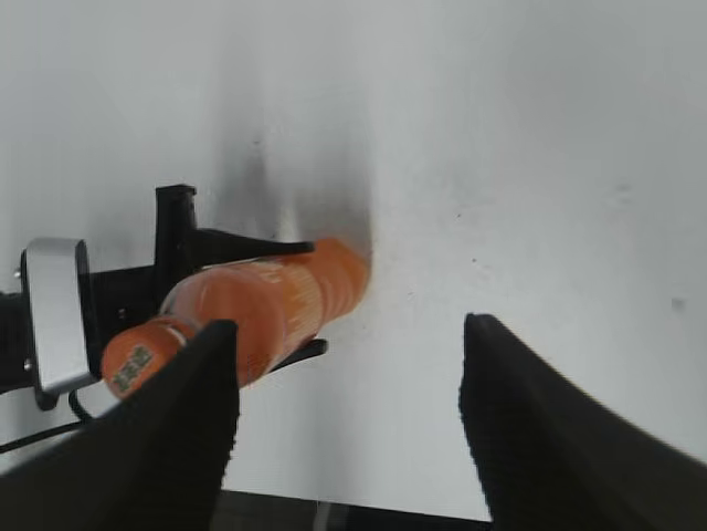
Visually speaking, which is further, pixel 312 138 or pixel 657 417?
pixel 312 138

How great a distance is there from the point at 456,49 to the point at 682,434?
1.006 feet

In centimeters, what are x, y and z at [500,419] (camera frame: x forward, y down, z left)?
(9.5, 3.0, -2.5)

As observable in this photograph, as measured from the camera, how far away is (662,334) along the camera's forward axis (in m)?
0.365

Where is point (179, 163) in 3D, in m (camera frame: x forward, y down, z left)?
(0.474, -0.072, 0.154)

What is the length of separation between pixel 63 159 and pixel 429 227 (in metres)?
0.352

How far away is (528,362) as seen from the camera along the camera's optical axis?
0.314 feet

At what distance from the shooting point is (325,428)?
1.454 ft

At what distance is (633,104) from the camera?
36.4 cm

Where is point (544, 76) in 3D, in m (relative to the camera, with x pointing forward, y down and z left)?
(0.380, -0.117, -0.131)

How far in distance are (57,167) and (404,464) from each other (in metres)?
0.411

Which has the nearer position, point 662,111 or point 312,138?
point 662,111

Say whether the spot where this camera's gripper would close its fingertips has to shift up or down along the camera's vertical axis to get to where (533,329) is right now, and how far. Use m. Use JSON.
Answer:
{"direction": "down", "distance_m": 0.035}

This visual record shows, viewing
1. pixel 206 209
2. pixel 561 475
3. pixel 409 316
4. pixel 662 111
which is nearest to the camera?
pixel 561 475

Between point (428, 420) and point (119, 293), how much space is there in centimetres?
24.3

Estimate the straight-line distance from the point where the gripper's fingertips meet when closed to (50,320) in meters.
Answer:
0.194

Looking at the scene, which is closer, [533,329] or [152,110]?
[533,329]

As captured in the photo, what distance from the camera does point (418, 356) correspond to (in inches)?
16.40

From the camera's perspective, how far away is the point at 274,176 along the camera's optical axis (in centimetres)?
44.7

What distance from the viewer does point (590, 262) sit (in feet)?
1.234

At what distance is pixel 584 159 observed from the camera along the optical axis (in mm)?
375

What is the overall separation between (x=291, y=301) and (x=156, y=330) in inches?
3.25

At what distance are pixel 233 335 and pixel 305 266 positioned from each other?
0.206 metres

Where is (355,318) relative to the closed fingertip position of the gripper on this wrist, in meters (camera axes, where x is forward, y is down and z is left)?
(0.310, 0.032, 0.000)

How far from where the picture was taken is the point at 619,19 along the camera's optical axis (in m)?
0.365

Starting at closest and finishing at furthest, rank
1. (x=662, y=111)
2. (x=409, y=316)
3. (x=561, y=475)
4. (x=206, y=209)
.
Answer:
(x=561, y=475), (x=662, y=111), (x=409, y=316), (x=206, y=209)

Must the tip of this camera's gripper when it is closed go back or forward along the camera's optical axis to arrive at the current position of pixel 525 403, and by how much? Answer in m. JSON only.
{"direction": "back", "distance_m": 0.037}
